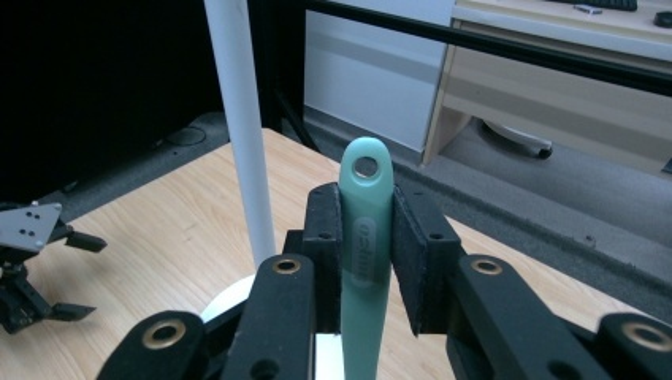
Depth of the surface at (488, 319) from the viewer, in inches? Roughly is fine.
~2 in
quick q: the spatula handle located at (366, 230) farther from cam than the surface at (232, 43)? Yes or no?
no
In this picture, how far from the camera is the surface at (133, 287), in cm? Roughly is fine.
~44 cm
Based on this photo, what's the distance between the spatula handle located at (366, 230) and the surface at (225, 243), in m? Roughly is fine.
~0.44 m
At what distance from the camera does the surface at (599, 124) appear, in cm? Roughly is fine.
~115 cm
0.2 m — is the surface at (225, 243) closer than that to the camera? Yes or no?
no
